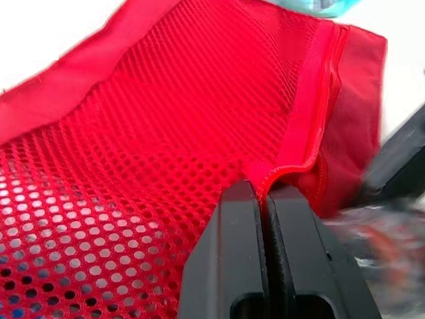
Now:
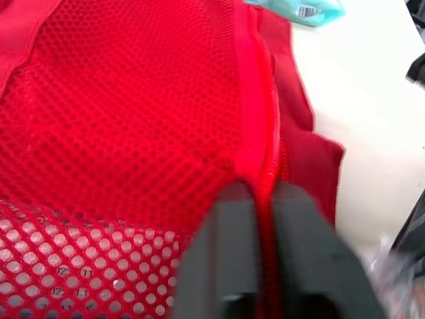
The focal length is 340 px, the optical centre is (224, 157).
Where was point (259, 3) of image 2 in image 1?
hidden
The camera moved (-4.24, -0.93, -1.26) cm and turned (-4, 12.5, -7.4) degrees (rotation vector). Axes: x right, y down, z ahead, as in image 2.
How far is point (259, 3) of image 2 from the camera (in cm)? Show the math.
Same point in image 1: hidden, so can't triangulate
Depth ≈ 27.8 cm
